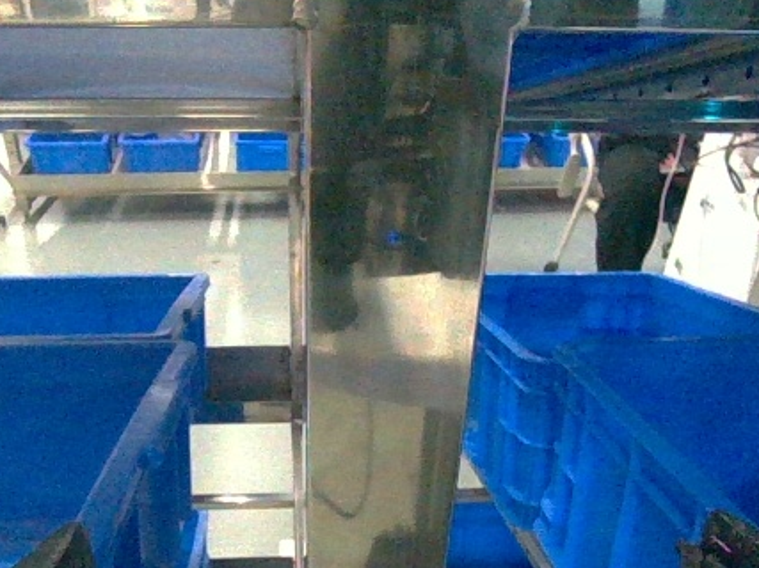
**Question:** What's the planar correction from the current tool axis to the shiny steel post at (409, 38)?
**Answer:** right: 0.006 m and up: 0.060 m

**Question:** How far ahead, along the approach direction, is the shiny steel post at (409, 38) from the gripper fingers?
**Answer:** about 0.066 m

